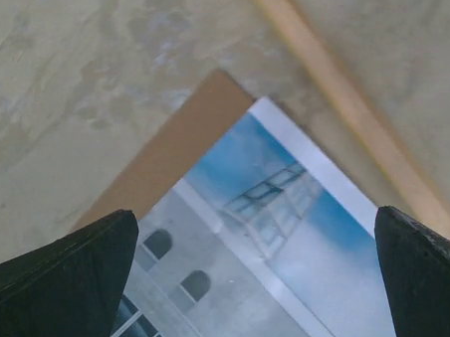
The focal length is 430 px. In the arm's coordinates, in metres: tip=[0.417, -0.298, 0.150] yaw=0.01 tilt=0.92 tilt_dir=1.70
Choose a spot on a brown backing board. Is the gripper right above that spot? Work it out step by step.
Brown backing board: pixel (217, 104)
Where the gripper would land: (297, 199)
Offset right in the image ≈ -0.052 m
Offset up in the image ≈ 0.062 m
Image right, in the arm's axes = (cos(yaw), sin(yaw)) = (cos(0.01), sin(0.01)) = (1.000, 0.010)
Image up, in the arm's axes = (-sin(yaw), cos(yaw)) = (-0.010, 1.000)
Move = offset right * image right + offset up * image up = -0.052 * (1.000, 0.010) + 0.062 * (-0.010, 1.000) = (-0.053, 0.061) m
Goal = tip + move = (0.417, -0.298) + (-0.053, 0.061) = (0.364, -0.237) m
Distance to move = sqrt((-0.053)^2 + 0.061^2) = 0.081 m
Lined up (within 0.02 m)? 0.081 >= 0.02, so no
